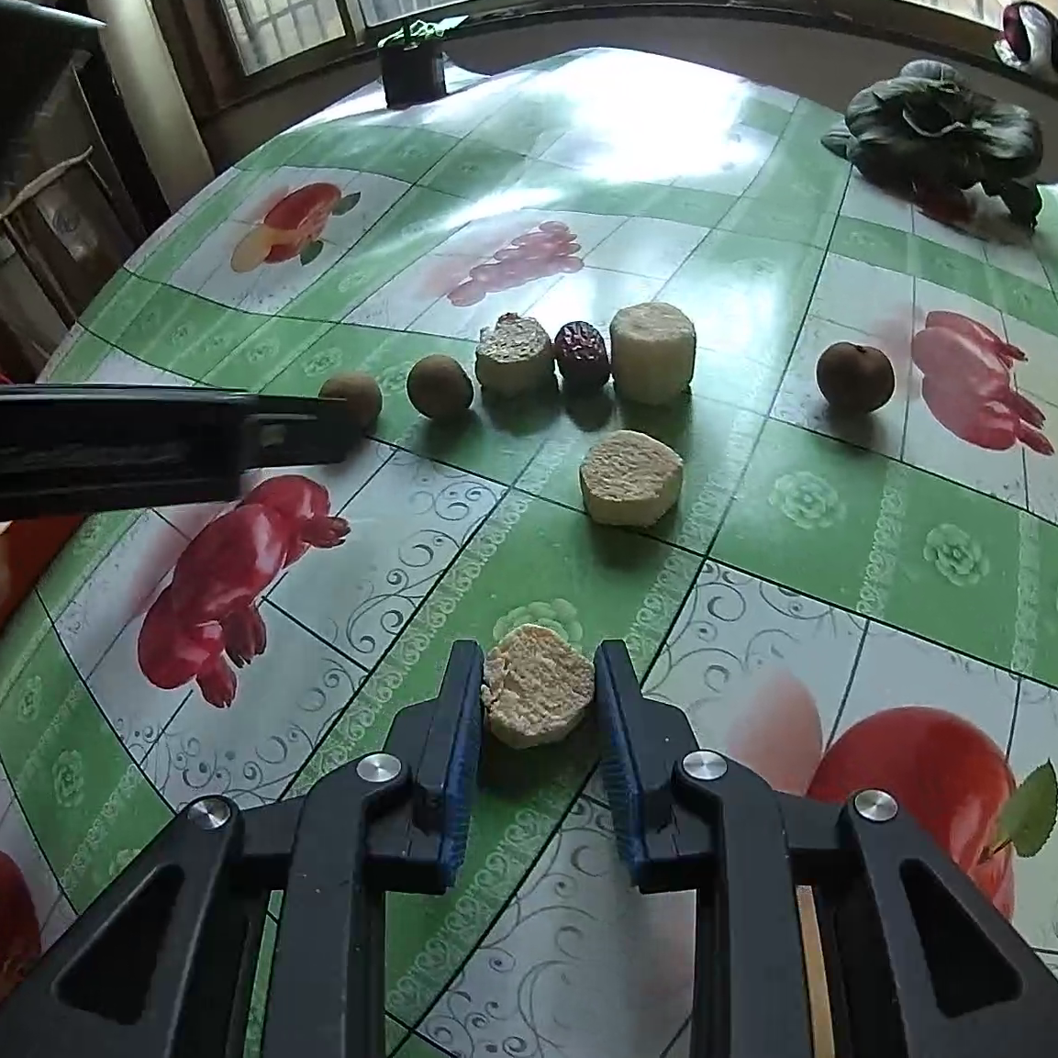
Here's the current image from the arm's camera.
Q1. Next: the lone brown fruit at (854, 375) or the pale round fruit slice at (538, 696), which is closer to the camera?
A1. The nearer one is the pale round fruit slice.

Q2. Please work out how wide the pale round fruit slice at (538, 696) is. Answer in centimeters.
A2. 2.4 centimetres wide.

